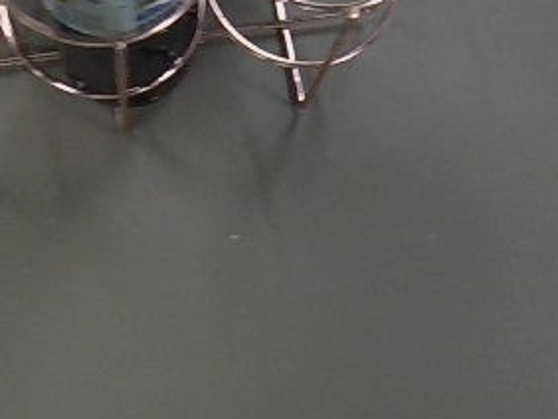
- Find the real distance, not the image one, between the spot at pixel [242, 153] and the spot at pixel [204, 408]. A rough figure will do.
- It's about 0.12 m.
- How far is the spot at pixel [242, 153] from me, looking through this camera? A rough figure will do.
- 0.44 m or so.
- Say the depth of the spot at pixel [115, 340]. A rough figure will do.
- Depth: 0.41 m.
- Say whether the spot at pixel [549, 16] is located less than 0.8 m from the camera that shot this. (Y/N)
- Y.
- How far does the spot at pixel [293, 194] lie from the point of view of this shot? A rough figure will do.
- 0.44 m or so.
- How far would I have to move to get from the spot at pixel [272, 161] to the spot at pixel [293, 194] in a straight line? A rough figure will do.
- Looks like 0.02 m.
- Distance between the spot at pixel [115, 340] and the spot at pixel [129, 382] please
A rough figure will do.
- About 0.02 m, straight-line.
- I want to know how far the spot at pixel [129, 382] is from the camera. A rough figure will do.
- It's roughly 0.41 m from the lens.
